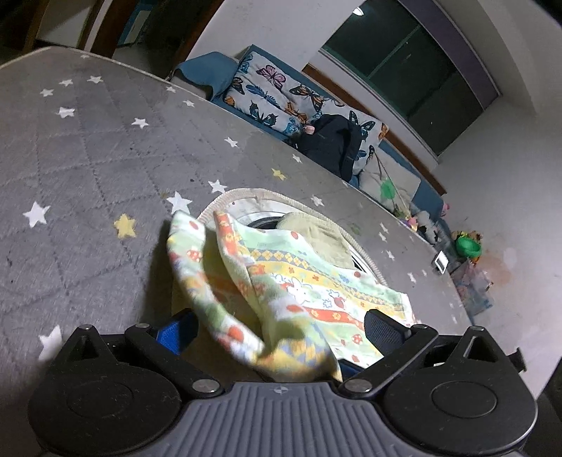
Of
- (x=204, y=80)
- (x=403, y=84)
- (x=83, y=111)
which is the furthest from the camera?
(x=403, y=84)

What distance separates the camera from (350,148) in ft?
4.42

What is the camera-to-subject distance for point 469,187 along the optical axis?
84.79 inches

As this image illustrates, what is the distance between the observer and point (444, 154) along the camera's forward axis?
99.58 inches

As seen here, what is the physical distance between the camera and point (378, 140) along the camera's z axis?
5.374 ft

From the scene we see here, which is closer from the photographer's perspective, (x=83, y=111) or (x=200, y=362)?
(x=200, y=362)

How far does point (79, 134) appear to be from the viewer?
0.587 ft

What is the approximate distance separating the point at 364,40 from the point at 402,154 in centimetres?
114.3

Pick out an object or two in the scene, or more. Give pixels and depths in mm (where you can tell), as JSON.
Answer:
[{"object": "round basket", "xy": [245, 194], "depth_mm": 280}, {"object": "plain olive cloth", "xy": [316, 235]}, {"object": "printed garment", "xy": [281, 281]}, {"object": "grey quilted cover", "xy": [87, 158], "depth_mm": 173}]

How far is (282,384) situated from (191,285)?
98mm

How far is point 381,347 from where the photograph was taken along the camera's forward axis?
11.4 cm

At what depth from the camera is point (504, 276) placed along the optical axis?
158.4 cm

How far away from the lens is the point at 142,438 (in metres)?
0.04

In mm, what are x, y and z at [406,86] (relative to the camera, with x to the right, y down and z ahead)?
(1246, -1620, 2060)

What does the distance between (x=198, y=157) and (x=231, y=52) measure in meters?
1.62

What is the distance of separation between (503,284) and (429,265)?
1.79m

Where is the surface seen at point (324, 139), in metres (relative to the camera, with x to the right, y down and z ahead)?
(0.223, -0.575, 1.293)

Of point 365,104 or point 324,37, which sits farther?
point 365,104
